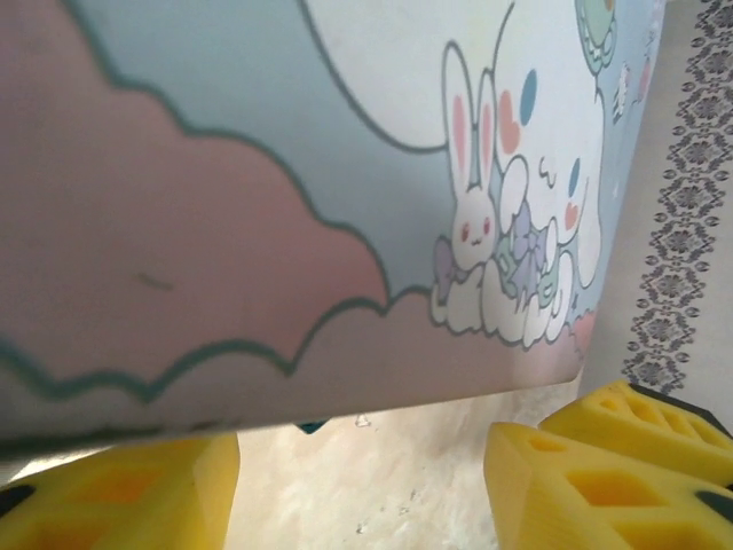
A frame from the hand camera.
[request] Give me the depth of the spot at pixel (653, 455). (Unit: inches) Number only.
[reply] 5.2
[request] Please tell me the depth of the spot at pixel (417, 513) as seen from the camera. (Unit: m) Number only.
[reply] 0.244
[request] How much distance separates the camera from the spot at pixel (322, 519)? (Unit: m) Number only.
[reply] 0.175
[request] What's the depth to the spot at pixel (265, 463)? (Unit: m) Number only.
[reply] 0.145
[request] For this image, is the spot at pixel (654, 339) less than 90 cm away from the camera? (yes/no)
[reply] Yes
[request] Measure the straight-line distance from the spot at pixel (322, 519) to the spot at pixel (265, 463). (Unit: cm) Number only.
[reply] 4.8
